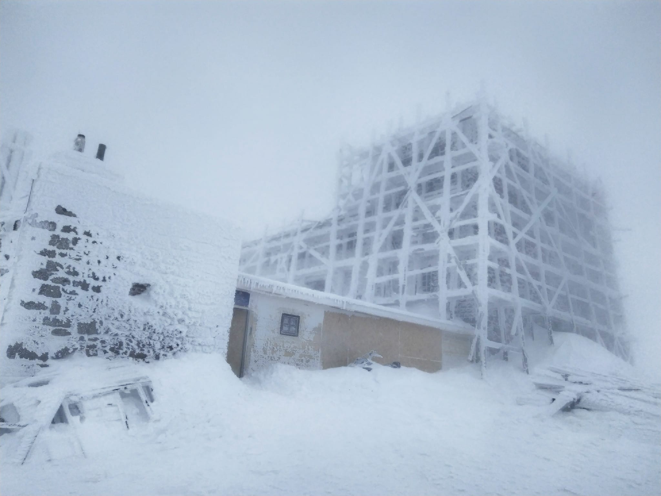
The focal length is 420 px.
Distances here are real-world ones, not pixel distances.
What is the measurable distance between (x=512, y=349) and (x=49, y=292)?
44.2 ft

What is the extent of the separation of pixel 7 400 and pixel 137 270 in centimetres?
238

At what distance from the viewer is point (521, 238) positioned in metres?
16.9

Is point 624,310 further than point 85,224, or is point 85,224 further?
point 624,310

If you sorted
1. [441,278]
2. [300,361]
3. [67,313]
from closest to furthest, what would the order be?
1. [67,313]
2. [300,361]
3. [441,278]

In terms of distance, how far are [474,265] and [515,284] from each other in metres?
1.53

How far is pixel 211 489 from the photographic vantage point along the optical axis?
409 centimetres

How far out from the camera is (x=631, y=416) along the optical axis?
775 centimetres

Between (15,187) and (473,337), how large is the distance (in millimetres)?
15999

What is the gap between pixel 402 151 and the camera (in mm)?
19625

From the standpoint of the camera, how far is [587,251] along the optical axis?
20281mm

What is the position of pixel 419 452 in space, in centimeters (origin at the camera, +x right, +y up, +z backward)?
(119, -276, -560)

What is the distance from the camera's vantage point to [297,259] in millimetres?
20625

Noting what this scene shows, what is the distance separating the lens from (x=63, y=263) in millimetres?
6012

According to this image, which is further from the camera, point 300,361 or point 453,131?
point 453,131

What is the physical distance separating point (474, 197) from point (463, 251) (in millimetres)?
2152

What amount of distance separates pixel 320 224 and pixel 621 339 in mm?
16037

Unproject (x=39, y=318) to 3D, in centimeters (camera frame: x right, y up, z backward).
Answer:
(-400, -97, -571)

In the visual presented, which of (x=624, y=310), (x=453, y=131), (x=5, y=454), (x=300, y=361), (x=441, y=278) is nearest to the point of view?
(x=5, y=454)

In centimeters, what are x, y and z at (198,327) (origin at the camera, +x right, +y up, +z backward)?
(-231, -139, -727)

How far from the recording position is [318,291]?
10.5 m

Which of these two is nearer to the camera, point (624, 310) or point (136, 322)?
point (136, 322)

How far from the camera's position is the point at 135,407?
558cm
